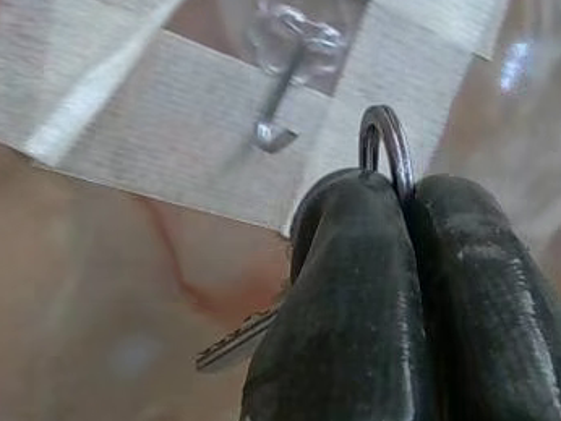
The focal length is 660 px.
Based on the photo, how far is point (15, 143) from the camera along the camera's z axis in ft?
0.402

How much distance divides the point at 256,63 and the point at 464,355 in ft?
0.292

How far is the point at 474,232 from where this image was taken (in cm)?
7.1

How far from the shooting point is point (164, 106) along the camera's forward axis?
0.429 ft

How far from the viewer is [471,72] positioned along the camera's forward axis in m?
0.156

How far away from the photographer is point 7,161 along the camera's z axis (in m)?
0.124

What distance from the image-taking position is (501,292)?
0.064 metres

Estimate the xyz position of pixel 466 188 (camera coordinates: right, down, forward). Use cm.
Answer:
(2.4, -0.3, 8.3)

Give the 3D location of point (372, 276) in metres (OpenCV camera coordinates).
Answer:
(0.009, 0.006, 0.065)

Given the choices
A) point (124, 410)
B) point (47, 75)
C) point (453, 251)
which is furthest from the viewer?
point (124, 410)

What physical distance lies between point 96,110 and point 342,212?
0.067 m

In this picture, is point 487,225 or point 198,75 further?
point 198,75

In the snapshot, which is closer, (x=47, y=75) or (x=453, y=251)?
(x=453, y=251)

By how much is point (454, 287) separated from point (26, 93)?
0.287ft

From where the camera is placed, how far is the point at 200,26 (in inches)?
5.02

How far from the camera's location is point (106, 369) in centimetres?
15.0

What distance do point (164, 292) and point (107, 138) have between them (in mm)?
38

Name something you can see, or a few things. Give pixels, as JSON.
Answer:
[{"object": "small clear hook", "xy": [284, 60]}, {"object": "key ring", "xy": [386, 140]}, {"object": "key blade", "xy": [235, 344]}]
